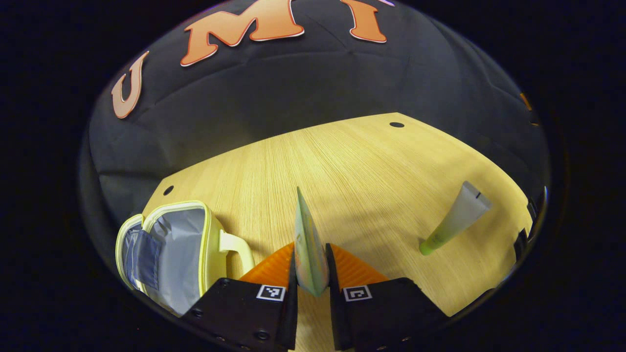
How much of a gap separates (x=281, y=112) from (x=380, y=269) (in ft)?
1.774

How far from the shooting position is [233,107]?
42.4 cm

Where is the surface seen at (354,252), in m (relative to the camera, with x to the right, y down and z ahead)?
(0.059, 0.114, 0.189)

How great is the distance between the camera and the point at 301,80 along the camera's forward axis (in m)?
0.402

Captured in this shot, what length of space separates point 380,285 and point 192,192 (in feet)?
1.745

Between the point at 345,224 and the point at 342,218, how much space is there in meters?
0.014

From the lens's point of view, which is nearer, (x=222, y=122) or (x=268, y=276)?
(x=268, y=276)

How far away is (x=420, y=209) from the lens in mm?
216

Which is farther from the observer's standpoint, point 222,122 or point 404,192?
point 222,122

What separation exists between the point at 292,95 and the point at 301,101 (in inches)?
1.58

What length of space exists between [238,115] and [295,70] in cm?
25.3

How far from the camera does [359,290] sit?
2.47 inches

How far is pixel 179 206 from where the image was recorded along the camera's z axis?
22.9cm

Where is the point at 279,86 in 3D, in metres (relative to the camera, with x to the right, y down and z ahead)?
(-0.100, -0.329, 0.402)

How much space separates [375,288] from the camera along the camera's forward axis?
0.061 meters

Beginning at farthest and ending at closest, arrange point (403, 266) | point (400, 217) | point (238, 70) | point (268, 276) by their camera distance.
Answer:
point (238, 70), point (400, 217), point (403, 266), point (268, 276)

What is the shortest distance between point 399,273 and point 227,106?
0.633m

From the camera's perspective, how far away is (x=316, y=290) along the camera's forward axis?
2.98 inches

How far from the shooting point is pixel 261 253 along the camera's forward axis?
0.203 metres

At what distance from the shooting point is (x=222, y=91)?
0.362 metres

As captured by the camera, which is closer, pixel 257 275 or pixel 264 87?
pixel 257 275

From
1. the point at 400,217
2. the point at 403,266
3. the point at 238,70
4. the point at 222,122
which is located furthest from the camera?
the point at 222,122

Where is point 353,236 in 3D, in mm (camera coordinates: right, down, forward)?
(60, 96, 209)
